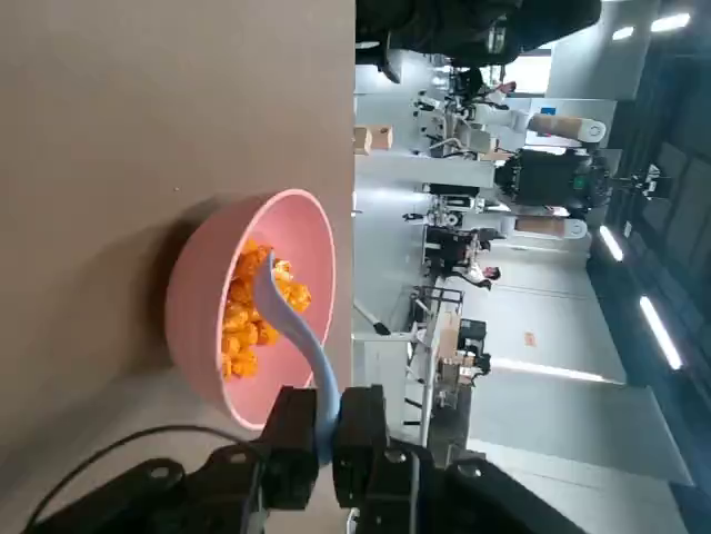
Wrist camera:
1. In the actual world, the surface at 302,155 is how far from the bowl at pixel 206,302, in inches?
8.5 in
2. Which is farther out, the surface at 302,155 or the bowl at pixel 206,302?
the surface at 302,155
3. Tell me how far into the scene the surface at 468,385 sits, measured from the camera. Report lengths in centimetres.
271.3 cm
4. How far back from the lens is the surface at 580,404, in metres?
5.483 m
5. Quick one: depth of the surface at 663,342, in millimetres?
4340 mm
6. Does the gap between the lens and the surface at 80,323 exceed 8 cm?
yes
